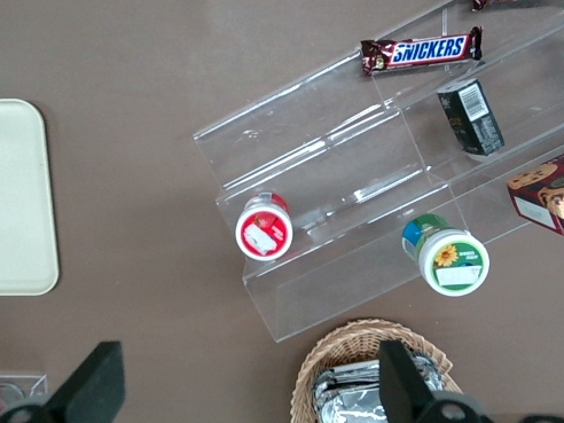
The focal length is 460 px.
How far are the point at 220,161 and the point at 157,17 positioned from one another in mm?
186

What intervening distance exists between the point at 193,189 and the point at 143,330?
20.9cm

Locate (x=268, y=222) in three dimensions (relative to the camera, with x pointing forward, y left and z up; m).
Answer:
(0.406, 0.012, -0.010)

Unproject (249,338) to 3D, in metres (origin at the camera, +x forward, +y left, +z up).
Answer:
(0.632, 0.045, -0.174)

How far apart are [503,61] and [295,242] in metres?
0.33

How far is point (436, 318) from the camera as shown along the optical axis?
0.62 metres

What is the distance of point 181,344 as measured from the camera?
0.63 metres

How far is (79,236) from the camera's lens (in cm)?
60.1

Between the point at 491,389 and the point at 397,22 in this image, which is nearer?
the point at 397,22

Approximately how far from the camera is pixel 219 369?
642mm

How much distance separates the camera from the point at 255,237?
409mm

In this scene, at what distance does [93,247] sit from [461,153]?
48.8 centimetres

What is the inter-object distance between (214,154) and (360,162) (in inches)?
7.25

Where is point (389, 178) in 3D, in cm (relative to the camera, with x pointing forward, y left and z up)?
(57.7, -13.6, 4.3)

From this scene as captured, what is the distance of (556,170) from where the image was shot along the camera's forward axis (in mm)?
379

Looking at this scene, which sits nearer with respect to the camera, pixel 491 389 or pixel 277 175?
pixel 277 175

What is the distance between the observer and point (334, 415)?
561mm

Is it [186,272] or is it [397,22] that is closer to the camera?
[397,22]

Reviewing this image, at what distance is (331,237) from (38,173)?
38.1 centimetres

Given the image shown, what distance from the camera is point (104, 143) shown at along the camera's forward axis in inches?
22.53

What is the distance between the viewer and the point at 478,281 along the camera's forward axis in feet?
1.17
